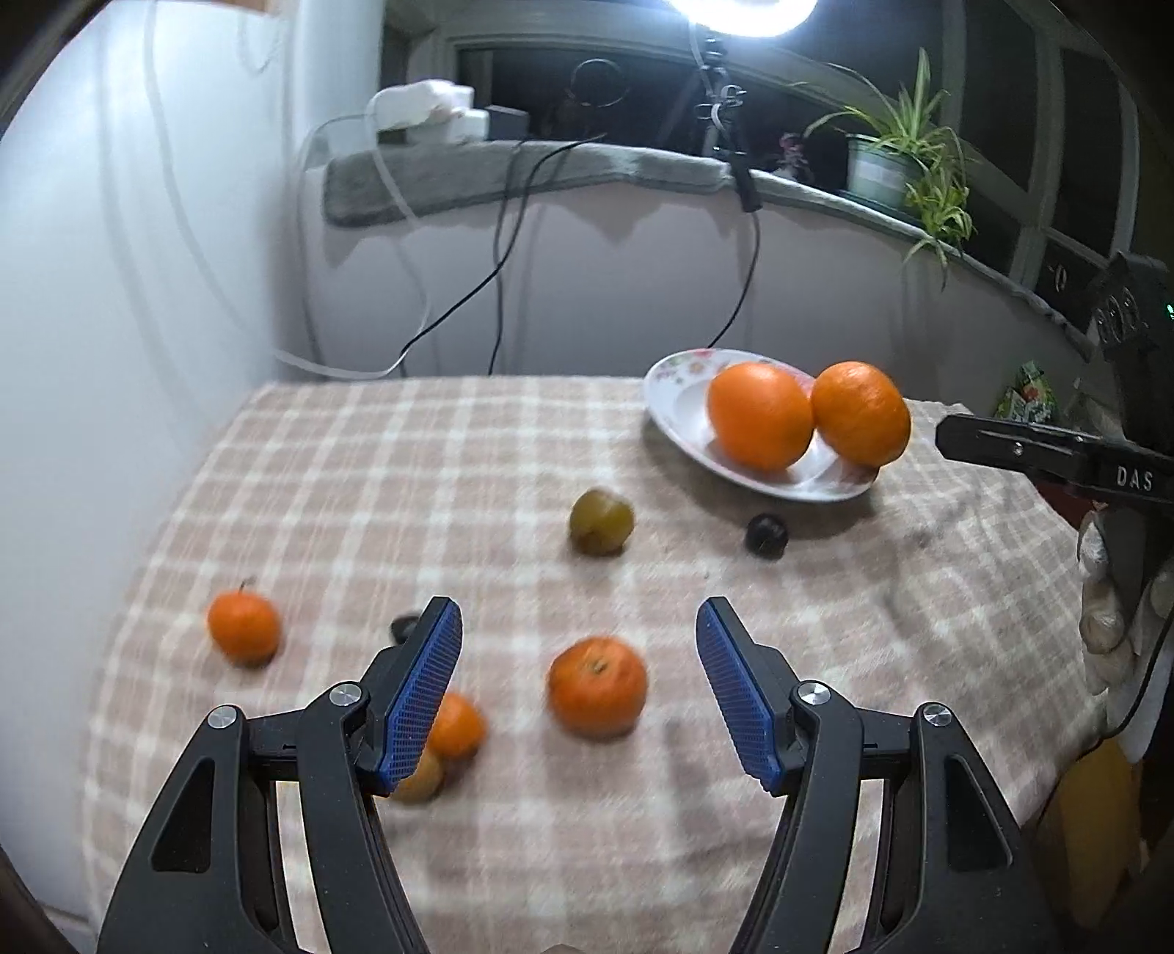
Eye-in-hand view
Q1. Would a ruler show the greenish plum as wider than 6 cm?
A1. no

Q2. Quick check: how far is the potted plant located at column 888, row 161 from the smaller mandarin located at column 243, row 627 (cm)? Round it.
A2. ~80 cm

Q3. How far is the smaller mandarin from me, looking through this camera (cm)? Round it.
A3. ~15 cm

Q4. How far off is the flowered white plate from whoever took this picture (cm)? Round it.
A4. ~33 cm

